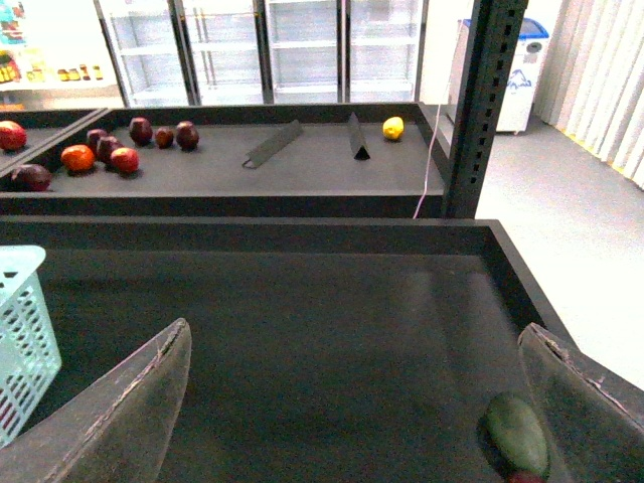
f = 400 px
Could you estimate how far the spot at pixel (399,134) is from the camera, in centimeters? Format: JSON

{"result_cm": 131.2}

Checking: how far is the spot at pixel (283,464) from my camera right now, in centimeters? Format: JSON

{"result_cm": 45.4}

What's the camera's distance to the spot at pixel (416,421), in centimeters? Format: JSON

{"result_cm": 49.4}

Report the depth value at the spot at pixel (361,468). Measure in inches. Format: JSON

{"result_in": 17.7}

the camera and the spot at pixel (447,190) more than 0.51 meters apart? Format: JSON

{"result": true}

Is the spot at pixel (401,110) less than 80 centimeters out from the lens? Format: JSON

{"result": false}

